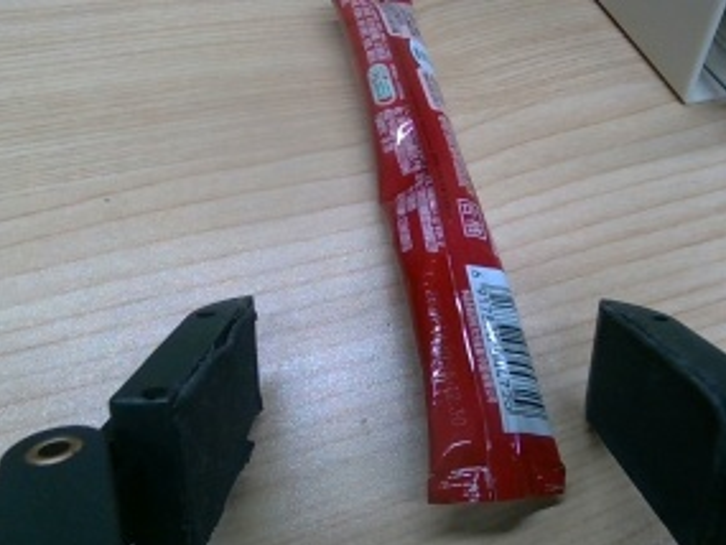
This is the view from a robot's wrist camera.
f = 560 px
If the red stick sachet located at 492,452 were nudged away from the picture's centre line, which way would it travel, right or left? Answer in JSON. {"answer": "right"}
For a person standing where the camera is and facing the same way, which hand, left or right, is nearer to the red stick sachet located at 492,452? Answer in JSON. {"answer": "right"}
